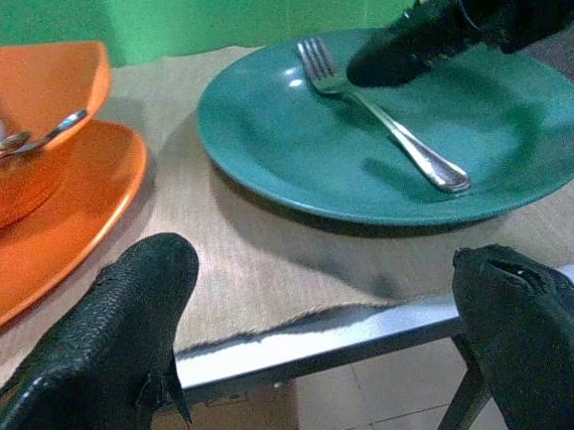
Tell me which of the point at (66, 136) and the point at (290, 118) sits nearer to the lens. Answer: the point at (66, 136)
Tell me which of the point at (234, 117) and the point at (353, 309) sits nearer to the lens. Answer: the point at (353, 309)
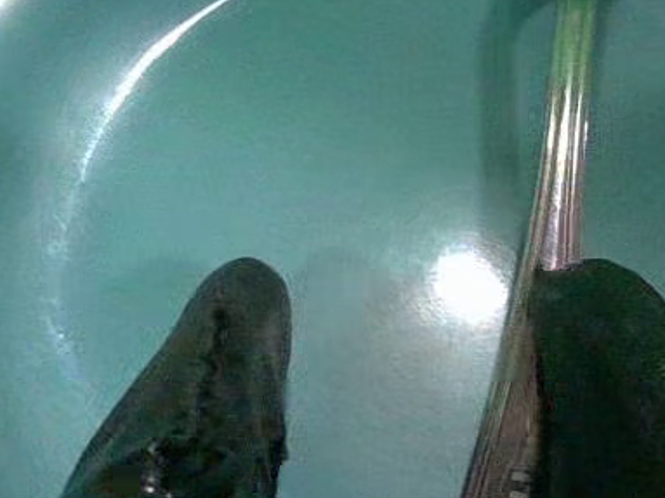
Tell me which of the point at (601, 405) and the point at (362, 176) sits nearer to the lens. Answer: the point at (601, 405)
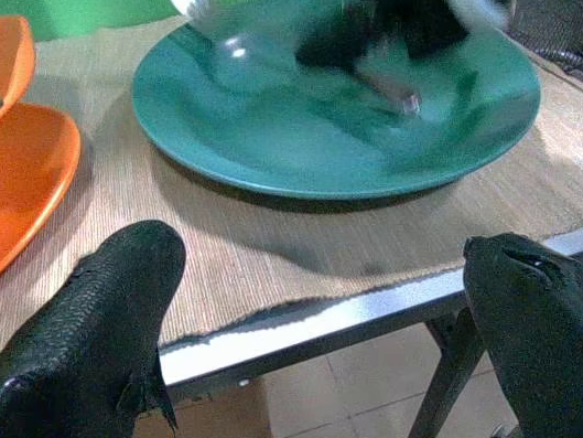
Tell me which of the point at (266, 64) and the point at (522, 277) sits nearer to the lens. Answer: the point at (522, 277)
